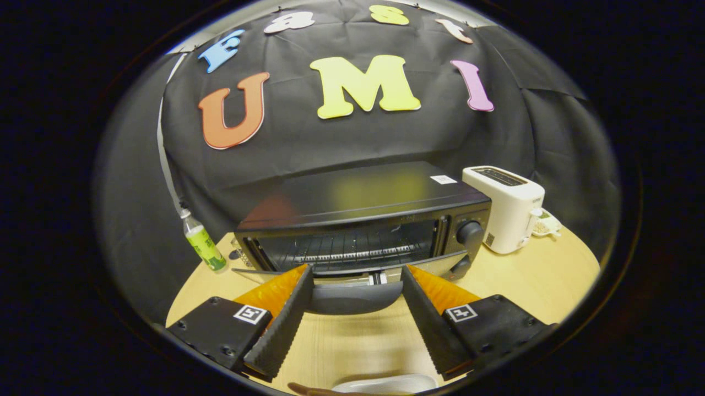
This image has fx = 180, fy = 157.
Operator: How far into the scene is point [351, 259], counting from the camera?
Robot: 32.4 cm.
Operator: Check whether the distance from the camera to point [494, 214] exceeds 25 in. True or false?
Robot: False.
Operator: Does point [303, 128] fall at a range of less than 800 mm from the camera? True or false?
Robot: True.
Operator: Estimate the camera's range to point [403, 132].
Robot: 51.8 cm.
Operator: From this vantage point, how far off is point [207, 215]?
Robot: 53.3 cm.
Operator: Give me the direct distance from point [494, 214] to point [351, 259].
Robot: 30.2 cm.
